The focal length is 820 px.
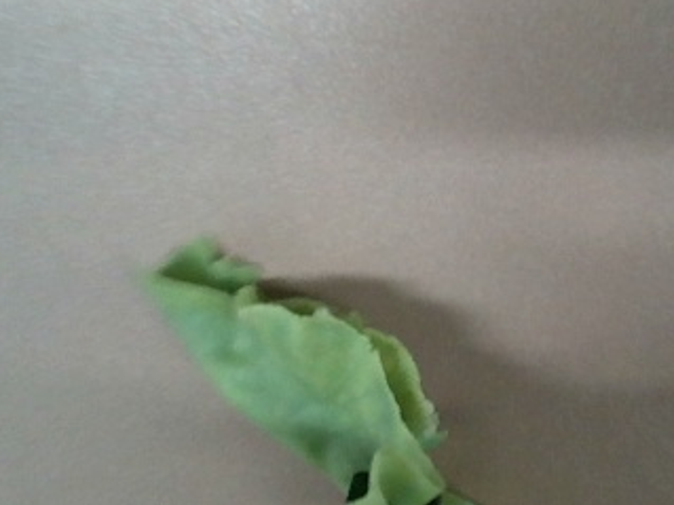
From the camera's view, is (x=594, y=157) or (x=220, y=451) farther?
(x=220, y=451)

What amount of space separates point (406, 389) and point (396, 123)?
5.3 cm

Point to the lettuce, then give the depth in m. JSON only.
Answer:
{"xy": [303, 366], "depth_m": 0.165}

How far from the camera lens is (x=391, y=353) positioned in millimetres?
165

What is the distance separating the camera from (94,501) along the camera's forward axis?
0.20 metres

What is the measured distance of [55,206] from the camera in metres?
0.18

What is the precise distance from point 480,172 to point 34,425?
0.12 m

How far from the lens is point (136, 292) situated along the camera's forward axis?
18.5 cm

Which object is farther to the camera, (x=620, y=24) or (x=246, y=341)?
(x=246, y=341)

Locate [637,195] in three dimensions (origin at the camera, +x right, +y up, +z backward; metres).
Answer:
(0.060, 0.011, -0.157)

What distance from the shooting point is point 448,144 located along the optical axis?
6.39 inches

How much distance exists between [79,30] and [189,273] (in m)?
0.05

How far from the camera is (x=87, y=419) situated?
0.20m

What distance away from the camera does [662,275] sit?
6.30 inches

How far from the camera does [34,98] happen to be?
17.8 cm

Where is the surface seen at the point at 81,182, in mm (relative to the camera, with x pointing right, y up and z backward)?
(-53, 15, -181)

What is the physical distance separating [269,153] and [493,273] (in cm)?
5.2

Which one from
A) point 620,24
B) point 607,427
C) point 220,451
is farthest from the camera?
point 220,451
